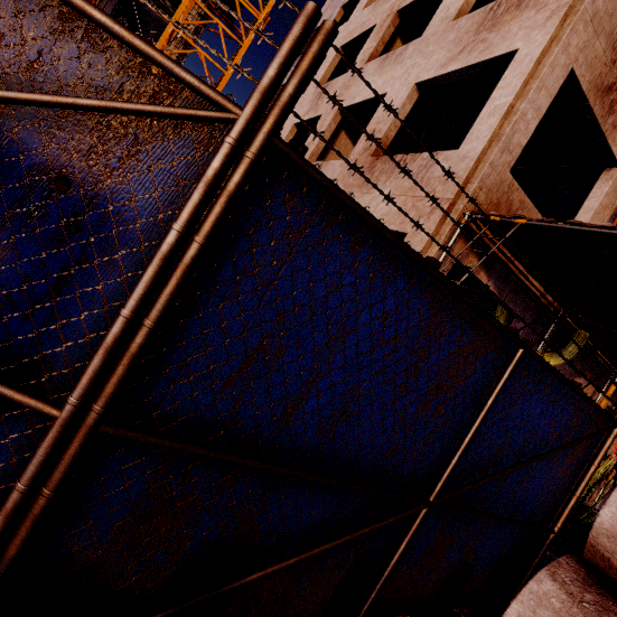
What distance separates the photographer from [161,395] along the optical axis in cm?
136

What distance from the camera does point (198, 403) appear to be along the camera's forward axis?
1434 millimetres

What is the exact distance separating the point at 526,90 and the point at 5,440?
7948 mm

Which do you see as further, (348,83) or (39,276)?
(348,83)

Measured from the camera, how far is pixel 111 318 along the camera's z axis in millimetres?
1247

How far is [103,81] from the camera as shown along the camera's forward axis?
1122 millimetres

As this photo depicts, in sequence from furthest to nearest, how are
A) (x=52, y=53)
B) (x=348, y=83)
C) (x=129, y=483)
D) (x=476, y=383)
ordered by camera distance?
(x=348, y=83)
(x=476, y=383)
(x=129, y=483)
(x=52, y=53)

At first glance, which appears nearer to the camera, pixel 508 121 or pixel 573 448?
pixel 573 448

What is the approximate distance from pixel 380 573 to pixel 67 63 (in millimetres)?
2995

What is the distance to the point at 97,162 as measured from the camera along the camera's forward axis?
3.81 ft

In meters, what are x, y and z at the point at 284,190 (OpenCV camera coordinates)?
(-0.09, -0.44, 1.30)

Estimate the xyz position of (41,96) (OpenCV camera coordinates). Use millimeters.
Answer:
(-770, -615, 1028)

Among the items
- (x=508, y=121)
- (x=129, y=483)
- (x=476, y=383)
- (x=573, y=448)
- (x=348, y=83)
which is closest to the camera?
(x=129, y=483)

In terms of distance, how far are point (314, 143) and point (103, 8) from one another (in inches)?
742

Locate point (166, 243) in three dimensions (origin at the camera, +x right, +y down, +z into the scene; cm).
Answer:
(-45, -21, 114)

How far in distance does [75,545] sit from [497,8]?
10737 mm

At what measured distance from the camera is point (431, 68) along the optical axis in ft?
27.6

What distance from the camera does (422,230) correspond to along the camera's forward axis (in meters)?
1.57

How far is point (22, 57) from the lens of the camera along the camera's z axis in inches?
42.5

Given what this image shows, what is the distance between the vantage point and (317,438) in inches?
69.2

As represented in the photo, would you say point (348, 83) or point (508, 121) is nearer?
point (508, 121)

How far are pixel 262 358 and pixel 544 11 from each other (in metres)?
8.63

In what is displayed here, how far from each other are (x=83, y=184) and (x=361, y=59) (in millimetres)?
14487
